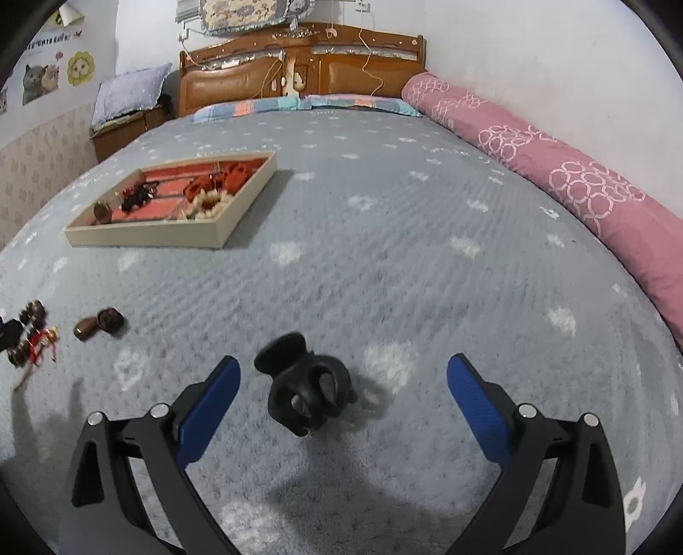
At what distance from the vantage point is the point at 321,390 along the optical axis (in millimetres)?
125

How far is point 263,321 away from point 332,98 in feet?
4.877

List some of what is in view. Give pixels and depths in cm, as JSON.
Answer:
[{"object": "pink bolster", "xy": [555, 171], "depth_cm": 43.2}, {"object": "grey blanket", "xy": [384, 239], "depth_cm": 27.3}]

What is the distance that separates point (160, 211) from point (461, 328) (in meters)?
0.413

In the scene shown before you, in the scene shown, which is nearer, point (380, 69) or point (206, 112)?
point (206, 112)

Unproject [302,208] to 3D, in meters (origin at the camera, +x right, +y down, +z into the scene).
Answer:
(-0.050, -0.091, 0.323)

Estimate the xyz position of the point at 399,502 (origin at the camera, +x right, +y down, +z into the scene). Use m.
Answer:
(0.030, 0.116, 0.098)

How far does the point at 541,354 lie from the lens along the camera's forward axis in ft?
0.534

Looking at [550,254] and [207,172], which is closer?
[550,254]

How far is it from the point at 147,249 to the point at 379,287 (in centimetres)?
27.1

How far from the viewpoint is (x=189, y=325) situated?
183mm

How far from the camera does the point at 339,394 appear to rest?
12.0 centimetres

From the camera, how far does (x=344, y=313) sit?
0.199 m

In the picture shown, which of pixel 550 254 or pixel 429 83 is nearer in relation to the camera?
pixel 550 254

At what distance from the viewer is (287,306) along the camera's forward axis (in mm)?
202

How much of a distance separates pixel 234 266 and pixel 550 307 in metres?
0.317

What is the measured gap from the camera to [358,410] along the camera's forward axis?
0.143 metres

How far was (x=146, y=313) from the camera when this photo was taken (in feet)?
0.610
